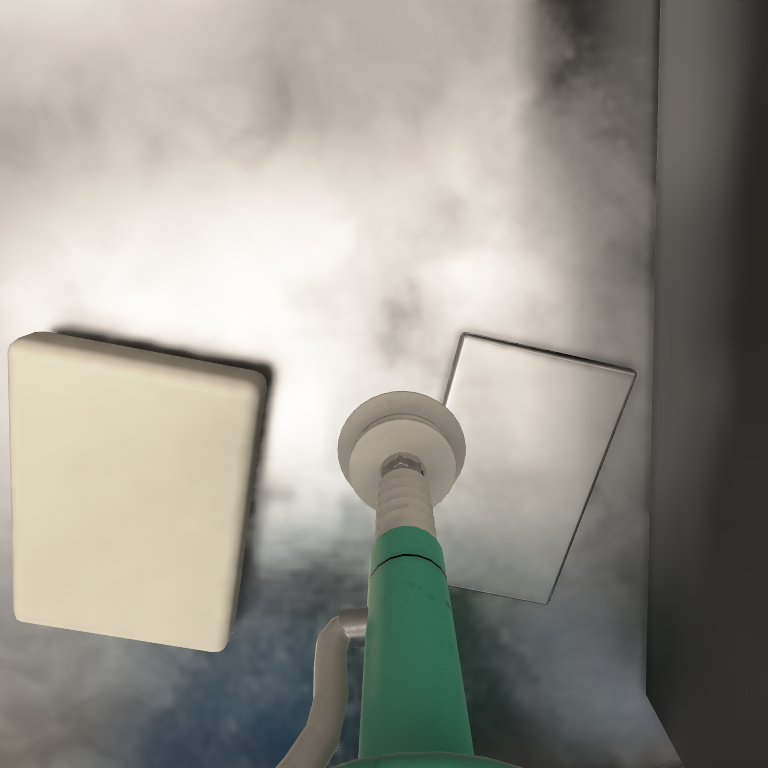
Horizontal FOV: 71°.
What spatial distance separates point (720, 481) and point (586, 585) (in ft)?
0.439

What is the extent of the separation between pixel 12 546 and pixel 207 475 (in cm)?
12.7

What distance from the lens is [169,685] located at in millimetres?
374

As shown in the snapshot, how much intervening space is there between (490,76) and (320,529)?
0.870ft

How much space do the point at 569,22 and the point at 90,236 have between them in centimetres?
25.8

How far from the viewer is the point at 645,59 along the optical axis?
0.254m

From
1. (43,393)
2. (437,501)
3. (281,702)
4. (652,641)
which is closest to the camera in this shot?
(437,501)

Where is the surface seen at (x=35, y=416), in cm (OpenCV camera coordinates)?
(-18.1, 1.7, 28.0)

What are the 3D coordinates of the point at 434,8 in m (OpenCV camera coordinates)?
(0.023, -0.173, 0.248)

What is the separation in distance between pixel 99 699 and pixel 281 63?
1.384 feet

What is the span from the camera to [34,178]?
0.893 ft

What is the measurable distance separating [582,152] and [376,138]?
102mm

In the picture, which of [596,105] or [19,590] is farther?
[19,590]

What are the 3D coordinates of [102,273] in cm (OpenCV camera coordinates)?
(-15.0, -5.9, 28.7)

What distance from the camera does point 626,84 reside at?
257 mm

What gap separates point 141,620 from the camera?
0.320 metres

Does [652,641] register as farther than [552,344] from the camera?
Yes

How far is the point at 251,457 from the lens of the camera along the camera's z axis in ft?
0.962

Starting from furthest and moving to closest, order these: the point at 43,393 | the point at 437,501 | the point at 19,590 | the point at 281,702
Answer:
the point at 281,702 > the point at 19,590 > the point at 43,393 > the point at 437,501

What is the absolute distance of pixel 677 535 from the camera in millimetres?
294

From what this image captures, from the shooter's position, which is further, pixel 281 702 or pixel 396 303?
pixel 281 702

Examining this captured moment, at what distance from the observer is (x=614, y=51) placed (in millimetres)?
253

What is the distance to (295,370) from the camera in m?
0.303
